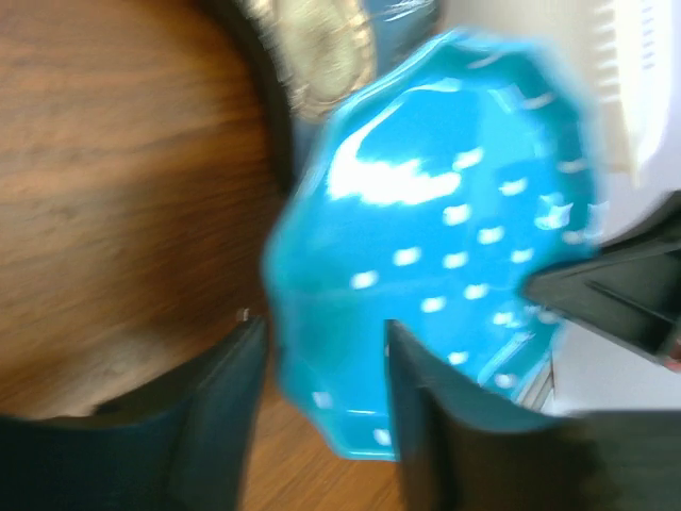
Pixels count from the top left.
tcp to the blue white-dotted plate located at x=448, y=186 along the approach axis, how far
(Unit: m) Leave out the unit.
0.069
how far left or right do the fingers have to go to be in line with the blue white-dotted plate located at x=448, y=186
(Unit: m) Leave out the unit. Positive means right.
0.055
